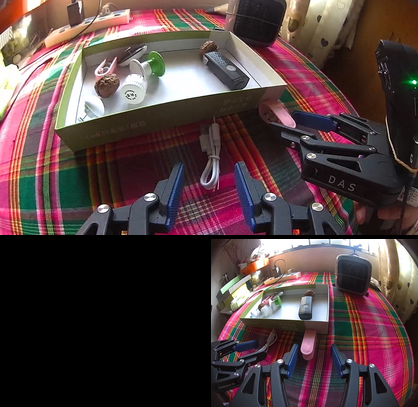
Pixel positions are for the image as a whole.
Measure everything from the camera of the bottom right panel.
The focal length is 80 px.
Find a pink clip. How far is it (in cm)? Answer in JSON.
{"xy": [308, 345], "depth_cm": 11.0}
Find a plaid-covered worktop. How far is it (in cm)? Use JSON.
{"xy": [366, 329], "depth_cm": 14.3}
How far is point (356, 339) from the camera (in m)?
0.132
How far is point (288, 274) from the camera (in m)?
0.387
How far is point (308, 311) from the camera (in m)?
0.153
